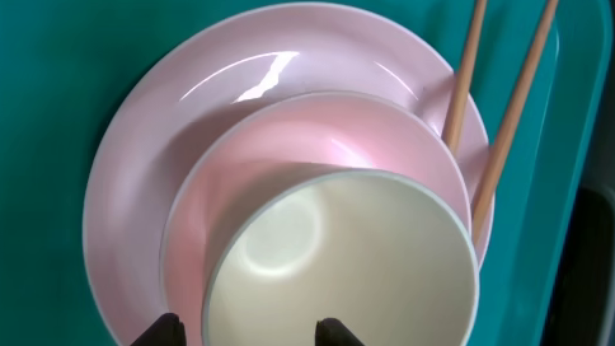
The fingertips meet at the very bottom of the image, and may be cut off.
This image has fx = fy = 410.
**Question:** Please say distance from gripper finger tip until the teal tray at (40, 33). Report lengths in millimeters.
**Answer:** The distance separating the teal tray at (40, 33) from the fingertips is 140 millimeters.

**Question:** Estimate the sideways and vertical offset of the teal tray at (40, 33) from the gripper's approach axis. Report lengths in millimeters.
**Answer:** In gripper coordinates, pointing the fingers straight at the teal tray at (40, 33) calls for a shift of 81 millimeters to the left and 56 millimeters up.

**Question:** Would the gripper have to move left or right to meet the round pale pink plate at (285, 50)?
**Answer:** Relative to my fingers, the round pale pink plate at (285, 50) is on my right.

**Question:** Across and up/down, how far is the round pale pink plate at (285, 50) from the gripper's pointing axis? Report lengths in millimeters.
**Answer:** To center the round pale pink plate at (285, 50) on the tool axis, the gripper moves 14 millimeters to the right and 49 millimeters up.

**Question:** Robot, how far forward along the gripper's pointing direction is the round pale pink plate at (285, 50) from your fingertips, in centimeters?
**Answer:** The approach depth from the fingertips to the round pale pink plate at (285, 50) is about 10.6 centimeters.

